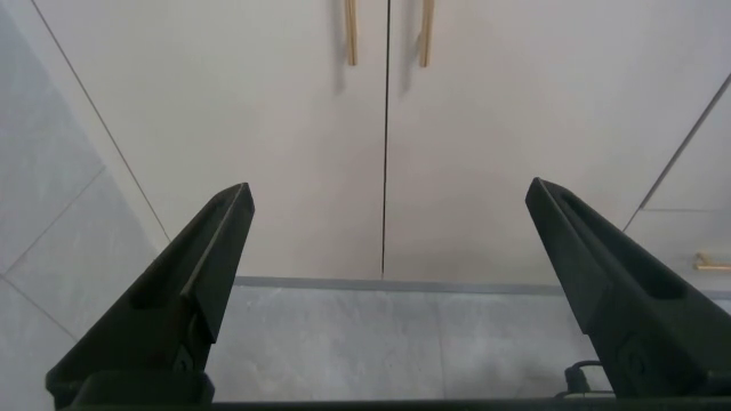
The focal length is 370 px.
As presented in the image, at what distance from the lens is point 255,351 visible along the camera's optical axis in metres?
0.736

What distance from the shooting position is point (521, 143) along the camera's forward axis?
1.581ft

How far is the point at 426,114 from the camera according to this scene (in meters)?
0.461

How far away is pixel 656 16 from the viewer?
0.369 meters

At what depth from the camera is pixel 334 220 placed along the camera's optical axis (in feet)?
1.986

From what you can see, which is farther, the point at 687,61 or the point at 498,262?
the point at 498,262

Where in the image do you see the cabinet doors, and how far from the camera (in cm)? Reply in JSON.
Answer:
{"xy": [480, 148], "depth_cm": 49.2}

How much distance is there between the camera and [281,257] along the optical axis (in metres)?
0.682

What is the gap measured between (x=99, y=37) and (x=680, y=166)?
744 millimetres

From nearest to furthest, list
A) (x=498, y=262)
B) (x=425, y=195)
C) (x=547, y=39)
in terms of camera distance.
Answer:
(x=547, y=39), (x=425, y=195), (x=498, y=262)

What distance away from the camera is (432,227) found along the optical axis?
0.606 meters

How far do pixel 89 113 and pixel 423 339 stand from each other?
2.217 feet

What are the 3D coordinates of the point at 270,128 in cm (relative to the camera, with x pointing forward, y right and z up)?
(48.8, -12.0, 10.6)

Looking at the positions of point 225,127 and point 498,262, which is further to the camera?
point 498,262

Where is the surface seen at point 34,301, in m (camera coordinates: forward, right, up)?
(0.463, -0.410, -0.117)

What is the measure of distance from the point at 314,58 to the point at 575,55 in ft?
0.938

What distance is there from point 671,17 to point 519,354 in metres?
0.595

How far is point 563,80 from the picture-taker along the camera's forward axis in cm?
42.0
